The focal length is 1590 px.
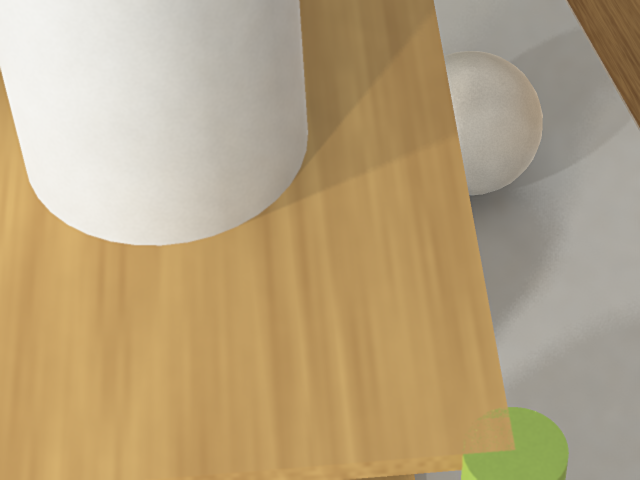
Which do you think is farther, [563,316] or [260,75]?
[563,316]

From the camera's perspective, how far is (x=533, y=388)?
0.676 m

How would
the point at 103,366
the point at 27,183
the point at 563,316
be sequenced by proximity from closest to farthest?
the point at 103,366 → the point at 27,183 → the point at 563,316

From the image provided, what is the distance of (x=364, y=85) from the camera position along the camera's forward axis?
0.389 m

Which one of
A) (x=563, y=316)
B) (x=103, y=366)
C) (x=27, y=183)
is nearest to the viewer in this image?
(x=103, y=366)

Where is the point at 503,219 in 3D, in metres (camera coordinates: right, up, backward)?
(0.086, 0.010, -0.742)

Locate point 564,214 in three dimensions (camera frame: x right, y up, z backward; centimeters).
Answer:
(11.4, 1.2, -74.3)

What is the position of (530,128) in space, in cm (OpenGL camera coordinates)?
(9.5, 5.0, -71.7)

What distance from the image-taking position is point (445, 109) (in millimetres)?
382

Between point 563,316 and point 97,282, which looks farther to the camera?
point 563,316

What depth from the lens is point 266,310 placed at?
34.2 cm

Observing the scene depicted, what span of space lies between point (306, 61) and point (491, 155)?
1.065 ft

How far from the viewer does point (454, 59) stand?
2.370 ft

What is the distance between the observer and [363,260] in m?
0.351

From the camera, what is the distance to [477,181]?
0.720 meters

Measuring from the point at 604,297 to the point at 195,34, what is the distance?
427 mm

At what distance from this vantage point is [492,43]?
2.710 feet

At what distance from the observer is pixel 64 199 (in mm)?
355

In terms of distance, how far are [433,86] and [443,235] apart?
49 mm

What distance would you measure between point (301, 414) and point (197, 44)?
0.077 meters

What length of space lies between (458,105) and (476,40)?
0.429 feet

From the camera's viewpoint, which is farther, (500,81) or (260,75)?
(500,81)

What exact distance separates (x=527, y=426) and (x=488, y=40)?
530mm
